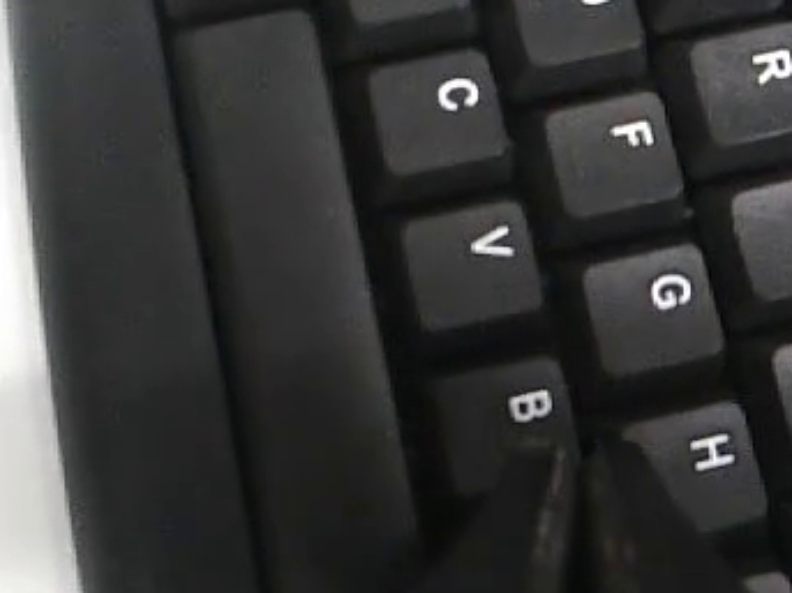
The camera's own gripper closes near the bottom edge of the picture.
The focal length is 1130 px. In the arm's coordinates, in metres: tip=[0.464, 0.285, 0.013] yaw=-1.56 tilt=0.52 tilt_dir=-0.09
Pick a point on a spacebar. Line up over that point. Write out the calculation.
Spacebar: pixel (269, 291)
Spot straight below the gripper: (576, 583)
Gap right in the image ≈ -0.035 m
Gap up in the image ≈ 0.031 m
Image right, in the arm's axes = (cos(yaw), sin(yaw)) = (cos(-1.56), sin(-1.56)) = (0.011, -1.000)
Image up, in the arm's axes = (-sin(yaw), cos(yaw)) = (1.000, 0.011)
Move = gap right × image right + gap up × image up = -0.035 × (0.011, -1.000) + 0.031 × (1.000, 0.011) = (0.031, 0.035) m
Goal = tip + move = (0.464, 0.285) + (0.031, 0.035) = (0.495, 0.320) m
Distance to move = √(0.031² + 0.035²) = 0.047 m
Lined up before moving (within 0.02 m)? 0.047 ≥ 0.02, so no
